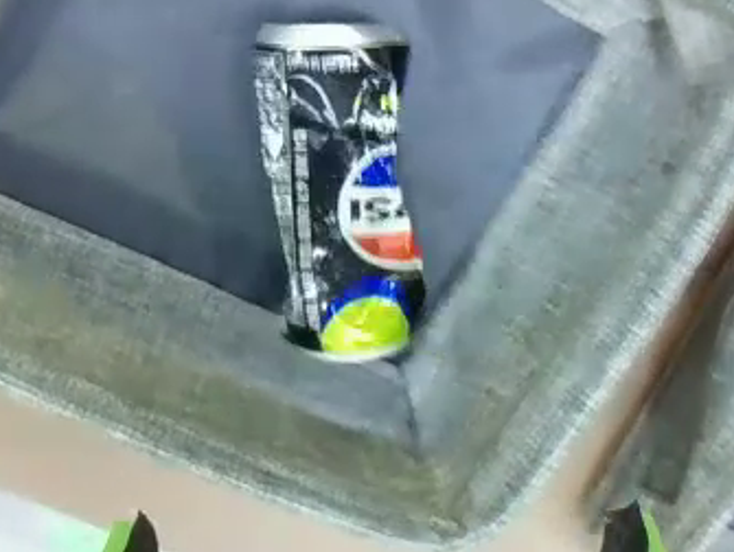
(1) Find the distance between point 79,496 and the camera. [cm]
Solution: Looks like 33.7 centimeters.
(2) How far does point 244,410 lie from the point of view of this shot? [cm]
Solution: It's about 29.3 centimeters away.
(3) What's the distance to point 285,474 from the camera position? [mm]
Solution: That's 264 millimeters.
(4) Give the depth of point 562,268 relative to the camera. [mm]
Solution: It's 299 millimeters away.
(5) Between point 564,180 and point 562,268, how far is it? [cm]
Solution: Roughly 3.4 centimeters in a straight line.
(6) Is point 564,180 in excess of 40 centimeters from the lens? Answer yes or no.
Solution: no
